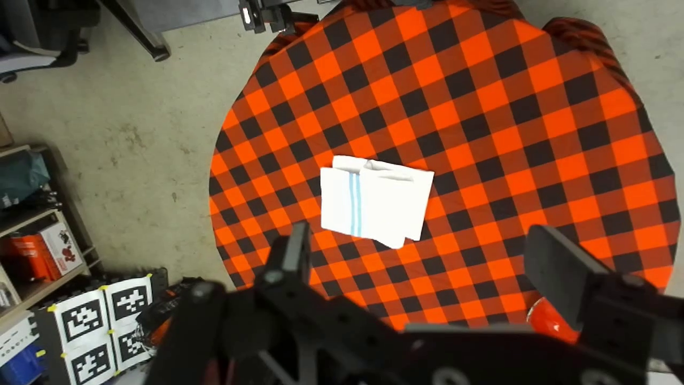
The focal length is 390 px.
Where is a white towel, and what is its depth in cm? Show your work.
Pixel: (374, 191)
Edge pixels: (321, 191), (424, 212)
Size in the image = √((424 − 321)² + (212 − 191)²) = 105 px
Real size ≈ 20.8 cm
Distance = focal length × real size / size in the image = 390 × 20.8 / 105 = 77.3 cm
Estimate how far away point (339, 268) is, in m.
0.879
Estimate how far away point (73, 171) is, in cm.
212.4
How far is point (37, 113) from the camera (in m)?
2.032
